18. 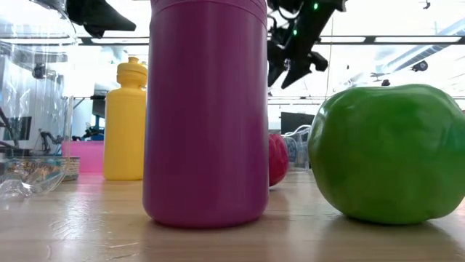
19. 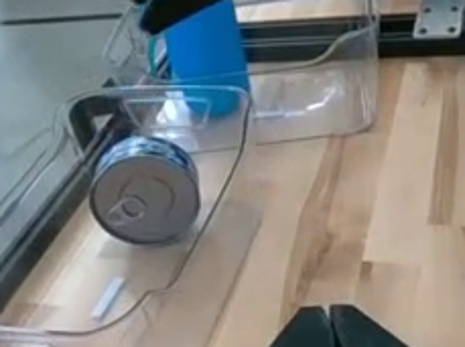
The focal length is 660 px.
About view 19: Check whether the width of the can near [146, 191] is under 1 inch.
No
